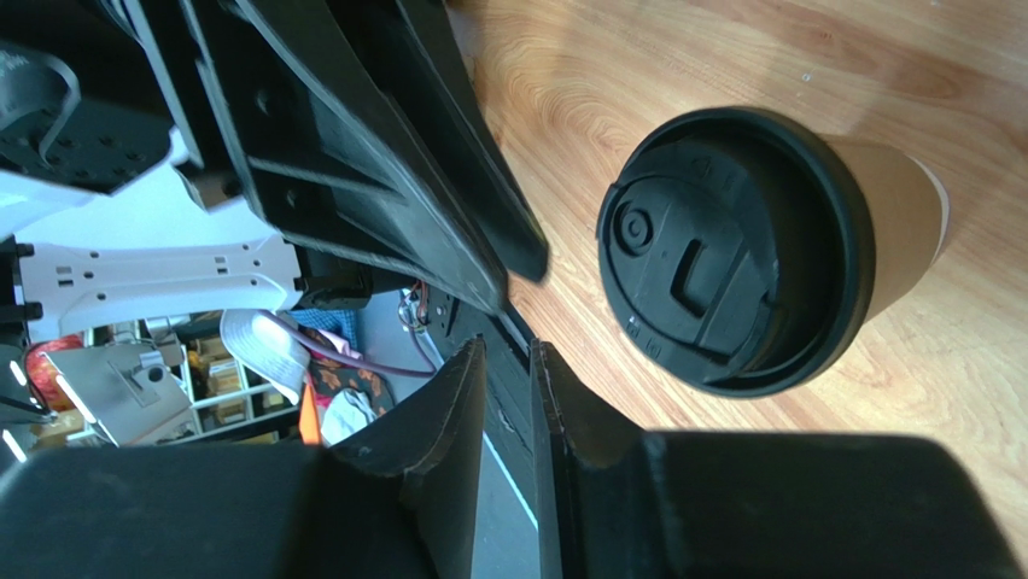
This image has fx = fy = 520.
The black lid: how wide? Answer in millimetres.
=> 79 millimetres.
what is distance of the black lid to the camera
Answer in millimetres.
=> 136 millimetres.
